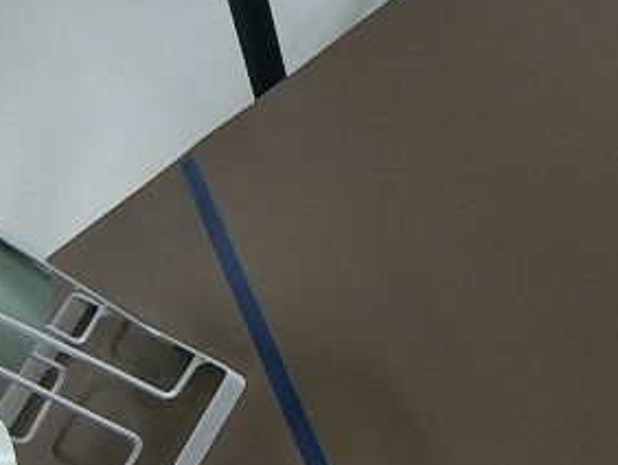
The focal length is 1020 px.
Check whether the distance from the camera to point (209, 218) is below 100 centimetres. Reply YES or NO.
YES.
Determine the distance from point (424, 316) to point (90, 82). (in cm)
48 centimetres.
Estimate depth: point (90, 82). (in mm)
852 millimetres.
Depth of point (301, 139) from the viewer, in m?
0.55 metres.
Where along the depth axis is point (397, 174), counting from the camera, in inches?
20 inches.
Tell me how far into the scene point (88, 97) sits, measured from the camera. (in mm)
844 millimetres.
